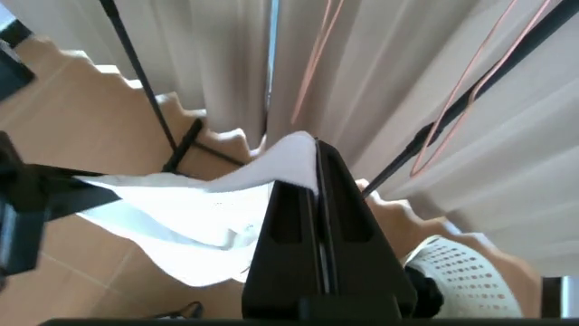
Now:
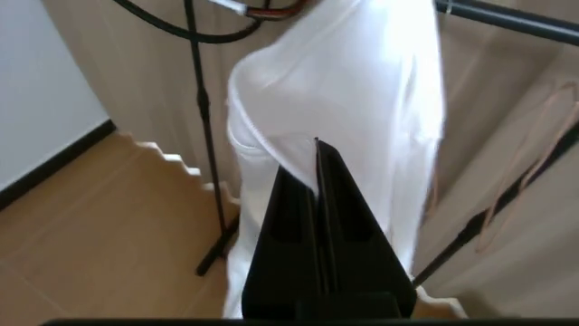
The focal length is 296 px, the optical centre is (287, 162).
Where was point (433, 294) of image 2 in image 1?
[386, 198]
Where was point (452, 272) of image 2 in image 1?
[403, 177]
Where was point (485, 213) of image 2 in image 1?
[431, 126]
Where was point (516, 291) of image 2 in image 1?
[458, 192]
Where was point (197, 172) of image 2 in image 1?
[139, 85]
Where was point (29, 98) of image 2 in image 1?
out of view
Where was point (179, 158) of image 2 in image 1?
[115, 70]
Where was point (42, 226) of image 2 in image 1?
out of view
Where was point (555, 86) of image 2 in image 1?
out of view
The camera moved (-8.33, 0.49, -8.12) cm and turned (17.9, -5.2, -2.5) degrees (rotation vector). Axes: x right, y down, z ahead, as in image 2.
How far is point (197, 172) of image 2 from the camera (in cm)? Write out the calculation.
Match in image 1: (139, 85)
Lens distortion: small
Without the rotation = (139, 85) rotated by (-17.9, 5.2, 2.5) degrees = (177, 175)
Parallax in x = 177 - 197 = -20 px
Pixels from centre = 177 - 287 = -110 px
Depth = (focal length * move right - pixels from centre * move ahead) / parallax = (296 * (-8.33) - (-110) * (-8.12)) / (-20) = (-2465.68 - 893.2) / (-20) = -3358.88 / (-20) = 167.9 cm
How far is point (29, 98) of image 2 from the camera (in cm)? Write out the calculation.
Match in image 1: out of view, so can't triangulate
Depth: about 136.1 cm
